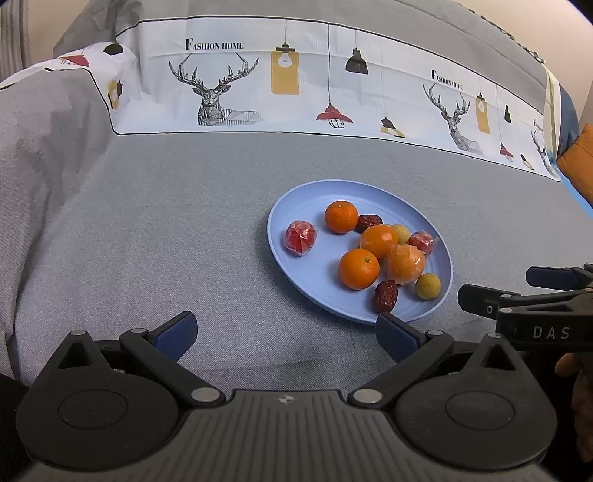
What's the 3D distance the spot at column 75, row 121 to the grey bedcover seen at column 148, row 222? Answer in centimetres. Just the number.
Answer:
20.4
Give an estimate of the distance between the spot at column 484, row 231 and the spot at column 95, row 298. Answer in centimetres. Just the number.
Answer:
51.3
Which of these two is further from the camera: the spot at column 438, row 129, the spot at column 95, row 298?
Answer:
spot at column 438, row 129
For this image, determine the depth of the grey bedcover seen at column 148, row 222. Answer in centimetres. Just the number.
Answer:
27.8
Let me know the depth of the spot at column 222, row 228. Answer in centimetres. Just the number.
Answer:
28.8
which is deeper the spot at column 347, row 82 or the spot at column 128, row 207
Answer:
spot at column 347, row 82
